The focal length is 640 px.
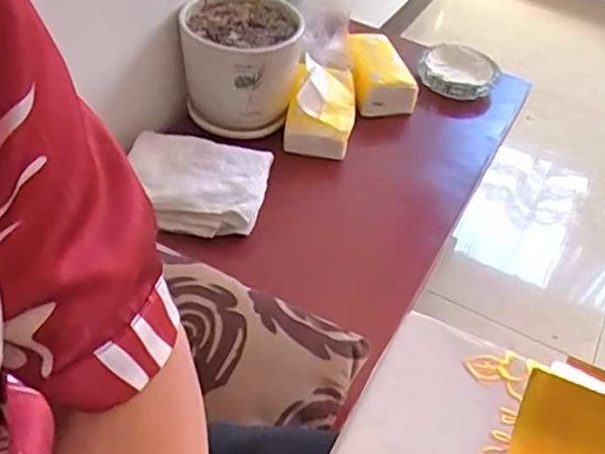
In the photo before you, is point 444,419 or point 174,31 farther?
point 174,31

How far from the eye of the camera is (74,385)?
0.294m

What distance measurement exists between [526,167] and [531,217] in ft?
1.156

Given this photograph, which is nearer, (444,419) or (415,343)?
(444,419)

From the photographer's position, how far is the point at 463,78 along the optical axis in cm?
103.3

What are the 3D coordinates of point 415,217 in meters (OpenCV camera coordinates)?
(0.159, -0.013, 0.898)

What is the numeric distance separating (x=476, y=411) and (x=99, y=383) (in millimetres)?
243

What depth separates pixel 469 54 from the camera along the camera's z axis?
108.7 cm

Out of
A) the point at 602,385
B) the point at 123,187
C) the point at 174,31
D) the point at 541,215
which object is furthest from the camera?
the point at 541,215

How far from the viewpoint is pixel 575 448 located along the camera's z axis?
1.142ft

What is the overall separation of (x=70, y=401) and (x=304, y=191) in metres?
0.666

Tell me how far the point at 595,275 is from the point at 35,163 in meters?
2.803

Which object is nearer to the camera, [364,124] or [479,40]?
[364,124]

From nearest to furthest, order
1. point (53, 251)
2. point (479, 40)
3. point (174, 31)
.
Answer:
point (53, 251) < point (174, 31) < point (479, 40)

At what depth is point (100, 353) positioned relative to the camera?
29.0 centimetres

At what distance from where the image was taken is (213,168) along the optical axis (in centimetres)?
84.4

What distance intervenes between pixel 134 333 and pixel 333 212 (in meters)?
0.643

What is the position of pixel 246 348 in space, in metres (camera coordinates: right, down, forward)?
(-0.052, 0.113, 0.594)

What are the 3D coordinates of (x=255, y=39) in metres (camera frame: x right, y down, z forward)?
(-0.070, -0.279, 0.953)

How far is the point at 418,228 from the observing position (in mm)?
891

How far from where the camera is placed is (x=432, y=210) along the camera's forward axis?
2.927ft

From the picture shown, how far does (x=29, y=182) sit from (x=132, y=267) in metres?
0.059

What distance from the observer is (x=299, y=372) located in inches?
22.94
